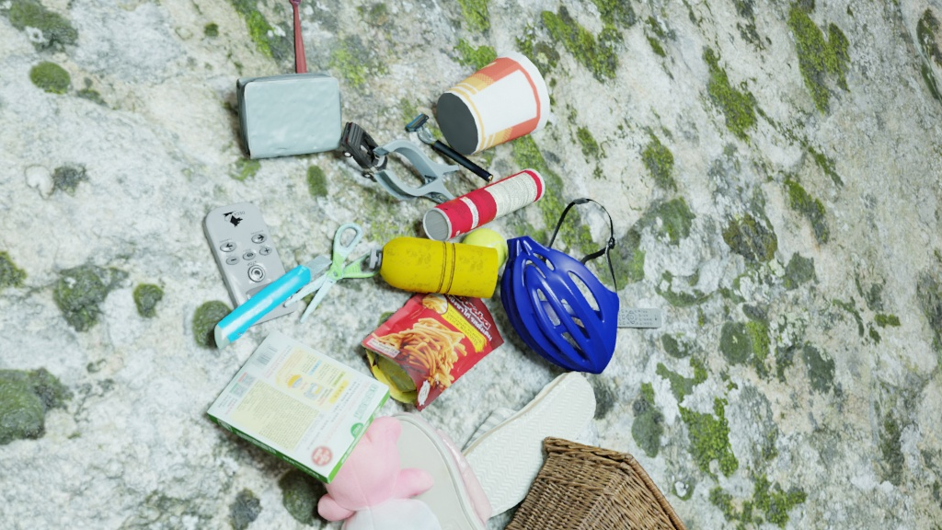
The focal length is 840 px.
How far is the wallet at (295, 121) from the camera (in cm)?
107.5
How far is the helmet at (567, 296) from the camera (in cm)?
119.9
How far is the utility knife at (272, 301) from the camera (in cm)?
102.4
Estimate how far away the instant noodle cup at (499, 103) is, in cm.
121.9
